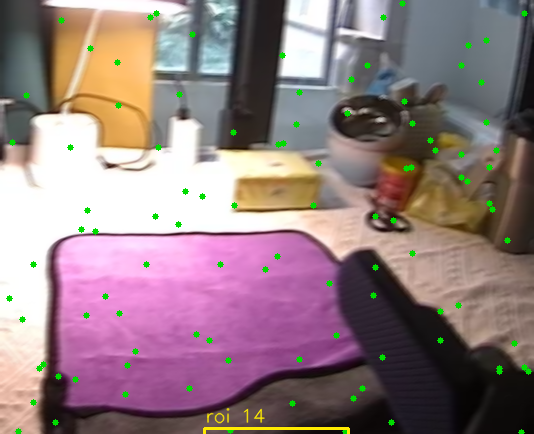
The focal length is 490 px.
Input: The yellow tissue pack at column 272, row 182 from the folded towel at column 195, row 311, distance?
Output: 24.2 centimeters
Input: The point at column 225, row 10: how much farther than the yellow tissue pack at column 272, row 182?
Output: 174.3 centimeters
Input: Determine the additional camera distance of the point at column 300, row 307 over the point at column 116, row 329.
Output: 7.9 centimeters
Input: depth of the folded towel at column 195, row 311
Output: 44.0 centimeters
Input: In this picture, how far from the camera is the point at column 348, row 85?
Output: 254.1 centimeters
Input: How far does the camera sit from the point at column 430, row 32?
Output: 250.8 centimeters
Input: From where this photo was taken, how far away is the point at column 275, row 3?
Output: 80.1 centimeters
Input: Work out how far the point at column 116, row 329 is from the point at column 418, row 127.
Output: 58.6 centimeters
